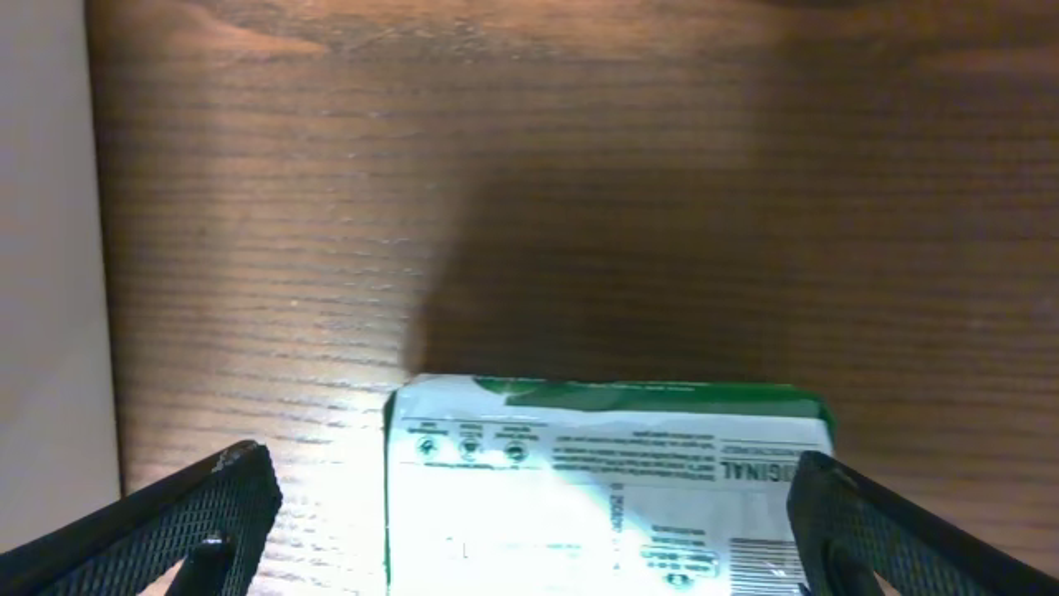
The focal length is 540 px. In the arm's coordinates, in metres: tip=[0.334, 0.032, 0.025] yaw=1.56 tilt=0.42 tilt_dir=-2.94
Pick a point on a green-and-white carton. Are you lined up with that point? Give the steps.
Green-and-white carton: pixel (604, 480)
Spot straight below the gripper: (528, 473)
Error right in the image ≈ 0.015 m
Error up in the image ≈ -0.001 m
Image right, in the arm's axes = (cos(yaw), sin(yaw)) = (cos(1.56), sin(1.56)) = (0.011, 1.000)
Image up, in the arm's axes = (-sin(yaw), cos(yaw)) = (-1.000, 0.011)
Move = error right × image right + error up × image up = 0.015 × (0.011, 1.000) + (-0.001) × (-1.000, 0.011) = (0.001, 0.015) m
Target = tip + move = (0.334, 0.032) + (0.001, 0.015) = (0.335, 0.047) m
Distance to move = √(0.001² + 0.015²) = 0.015 m
Lined up (within 0.02 m)? 0.015 < 0.02, so yes
